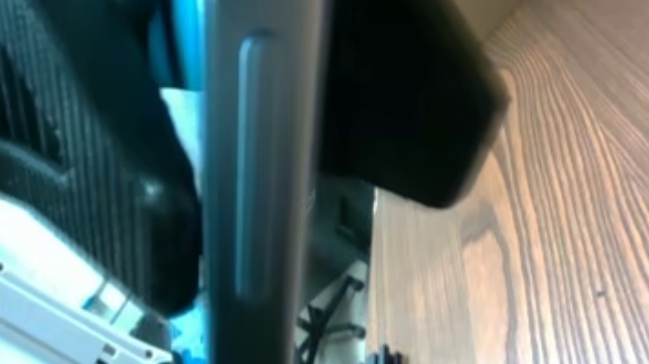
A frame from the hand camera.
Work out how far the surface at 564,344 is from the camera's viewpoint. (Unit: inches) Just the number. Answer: 15.0
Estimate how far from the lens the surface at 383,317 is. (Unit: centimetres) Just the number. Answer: 60.1
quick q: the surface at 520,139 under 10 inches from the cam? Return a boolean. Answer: false
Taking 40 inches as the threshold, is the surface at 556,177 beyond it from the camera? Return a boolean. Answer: false
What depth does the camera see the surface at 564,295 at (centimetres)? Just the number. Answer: 40.3
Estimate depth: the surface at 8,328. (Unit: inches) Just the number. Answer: 12.4
